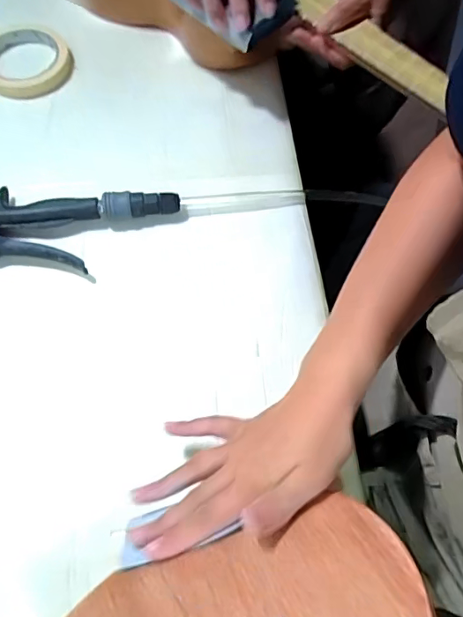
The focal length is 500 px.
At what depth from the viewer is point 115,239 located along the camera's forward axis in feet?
1.607

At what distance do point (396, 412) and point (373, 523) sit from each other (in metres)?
0.200

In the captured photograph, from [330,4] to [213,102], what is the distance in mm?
150

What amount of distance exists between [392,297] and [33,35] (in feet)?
1.710

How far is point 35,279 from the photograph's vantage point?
46.9cm

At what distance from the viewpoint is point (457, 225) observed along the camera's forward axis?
1.023 feet

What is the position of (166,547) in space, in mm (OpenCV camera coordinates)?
(-41, 149, 315)

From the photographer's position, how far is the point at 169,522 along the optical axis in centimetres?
32.6

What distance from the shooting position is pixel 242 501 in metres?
0.313

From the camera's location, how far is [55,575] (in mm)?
367

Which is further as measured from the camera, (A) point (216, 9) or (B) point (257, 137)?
(B) point (257, 137)

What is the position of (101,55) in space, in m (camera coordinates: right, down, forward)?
(-0.148, -0.288, 0.569)

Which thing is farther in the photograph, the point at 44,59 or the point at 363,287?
the point at 44,59

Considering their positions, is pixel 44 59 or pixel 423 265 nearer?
pixel 423 265

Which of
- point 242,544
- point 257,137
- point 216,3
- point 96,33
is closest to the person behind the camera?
point 242,544

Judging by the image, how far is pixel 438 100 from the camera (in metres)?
0.466

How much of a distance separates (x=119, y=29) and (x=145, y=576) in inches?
22.61

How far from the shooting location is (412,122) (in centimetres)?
80.4

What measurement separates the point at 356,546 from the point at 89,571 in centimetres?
20.0

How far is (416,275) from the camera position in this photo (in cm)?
31.8

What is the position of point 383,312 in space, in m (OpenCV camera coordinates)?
(0.097, 0.002, 0.322)

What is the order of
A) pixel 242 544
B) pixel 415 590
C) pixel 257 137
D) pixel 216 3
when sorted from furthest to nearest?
pixel 257 137 > pixel 216 3 > pixel 242 544 > pixel 415 590
